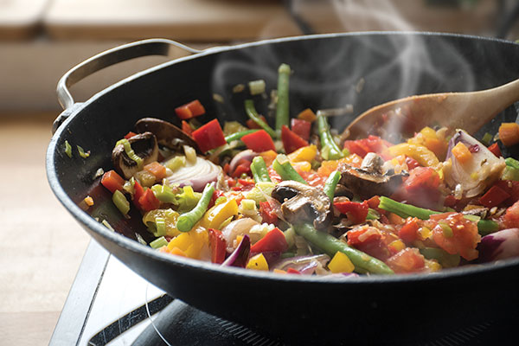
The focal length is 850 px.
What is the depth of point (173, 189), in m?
0.538
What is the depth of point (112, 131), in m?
0.542
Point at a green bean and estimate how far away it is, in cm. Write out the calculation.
Location: (427, 214)
Endpoints: (379, 204), (498, 228)
Span in the image = sqrt((498 - 379)^2 + (228 - 204)^2) = 121 px
Actual span: about 7.0 cm
Depth = focal length * actual span / span in the image = 850 * 7.0 / 121 = 49.2 cm
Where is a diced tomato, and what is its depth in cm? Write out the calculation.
Location: (457, 234)
Endpoints: (431, 216), (477, 251)
Span in the image = sqrt((477 - 431)^2 + (251 - 216)^2) = 58 px
Actual span: about 3.1 cm
Depth = focal length * actual span / span in the image = 850 * 3.1 / 58 = 45.4 cm
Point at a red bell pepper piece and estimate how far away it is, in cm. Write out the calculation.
Location: (259, 141)
Endpoints: (241, 137), (273, 144)
Span in the image = sqrt((273 - 241)^2 + (144 - 137)^2) = 33 px
Actual span: about 2.3 cm
Depth = focal length * actual span / span in the image = 850 * 2.3 / 33 = 59.2 cm
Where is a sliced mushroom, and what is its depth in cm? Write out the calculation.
Location: (368, 182)
Endpoints: (341, 178), (400, 185)
Span in the image = sqrt((400 - 341)^2 + (185 - 178)^2) = 59 px
Actual span: about 3.6 cm
Depth = focal length * actual span / span in the image = 850 * 3.6 / 59 = 51.9 cm
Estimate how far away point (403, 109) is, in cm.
58.3
